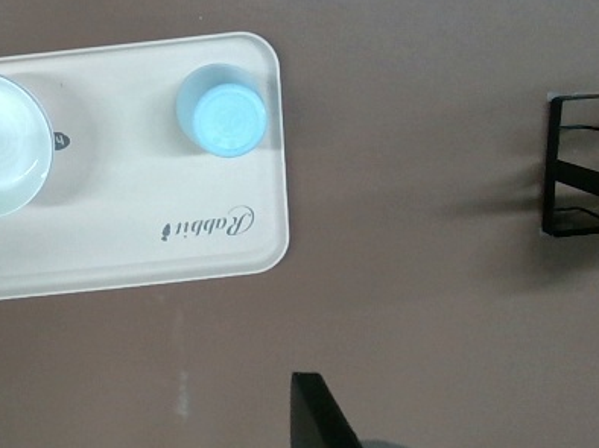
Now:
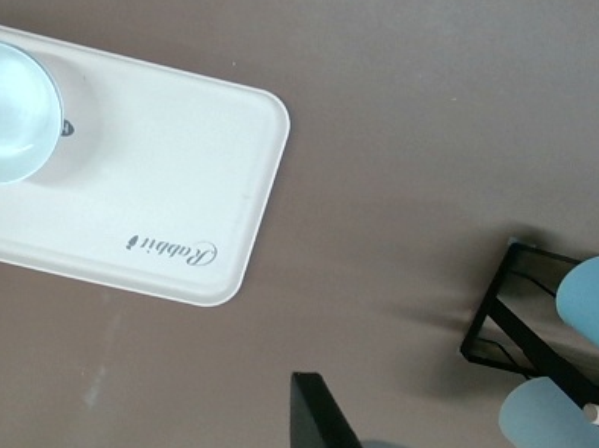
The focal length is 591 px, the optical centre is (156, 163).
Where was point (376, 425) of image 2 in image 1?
[482, 342]
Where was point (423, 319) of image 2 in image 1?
[491, 210]
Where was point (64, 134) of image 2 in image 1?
[60, 146]
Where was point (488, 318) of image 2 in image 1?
[559, 184]
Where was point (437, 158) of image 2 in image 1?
[439, 39]
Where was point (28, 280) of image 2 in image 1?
[77, 306]
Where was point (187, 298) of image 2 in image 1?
[241, 270]
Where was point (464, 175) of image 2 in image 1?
[474, 46]
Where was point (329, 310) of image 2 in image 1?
[390, 234]
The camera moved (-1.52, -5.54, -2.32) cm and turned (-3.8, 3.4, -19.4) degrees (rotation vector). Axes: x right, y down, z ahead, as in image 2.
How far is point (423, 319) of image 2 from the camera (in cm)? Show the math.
In image 1: (491, 210)
Lens distortion: small
Corrected for the turn = (491, 210) rotated by (3.8, -3.4, 19.4) degrees = (418, 269)
Shift in y = 269 - 319 = -50 px
Pixels from centre = 269 - 163 = 106 px
Depth = (focal length * move down - pixels from centre * move ahead) / shift = (591 * (-5.54) - 106 * (-2.32)) / (-50) = (-3274.14 - (-245.92)) / (-50) = -3028.22 / (-50) = 60.6 cm
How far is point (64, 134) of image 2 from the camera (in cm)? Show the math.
In image 1: (60, 146)
Lens distortion: small
Corrected for the turn = (60, 146) rotated by (3.8, -3.4, 19.4) degrees = (42, 69)
Shift in y = 69 - 134 = -65 px
Pixels from centre = 69 - 163 = -94 px
Depth = (focal length * move down - pixels from centre * move ahead) / shift = (591 * (-5.54) - (-94) * (-2.32)) / (-65) = (-3274.14 - 218.08) / (-65) = -3492.22 / (-65) = 53.7 cm
